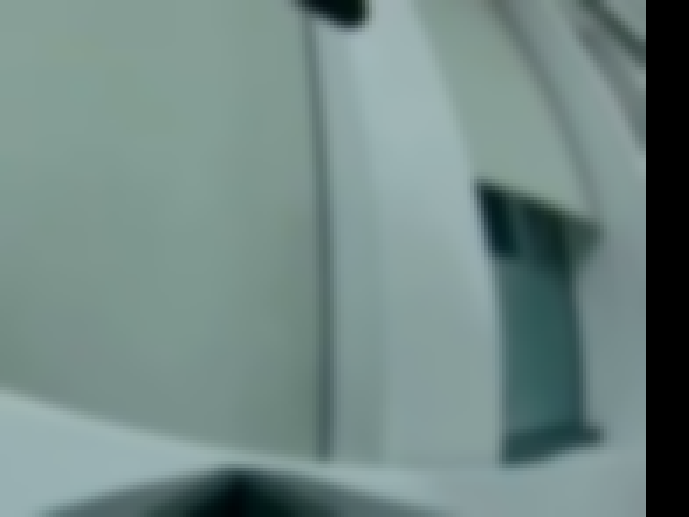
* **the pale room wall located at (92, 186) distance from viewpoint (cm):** 49.2
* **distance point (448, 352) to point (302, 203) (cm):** 36.8
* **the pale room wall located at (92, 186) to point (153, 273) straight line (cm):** 20.5
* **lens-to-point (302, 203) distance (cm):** 63.6
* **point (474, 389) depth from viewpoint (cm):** 44.2
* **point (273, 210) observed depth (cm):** 60.8
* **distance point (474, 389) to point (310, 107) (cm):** 64.4
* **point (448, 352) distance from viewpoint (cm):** 44.5
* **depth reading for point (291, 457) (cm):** 47.3
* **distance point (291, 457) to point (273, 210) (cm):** 43.6
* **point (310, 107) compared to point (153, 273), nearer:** point (153, 273)
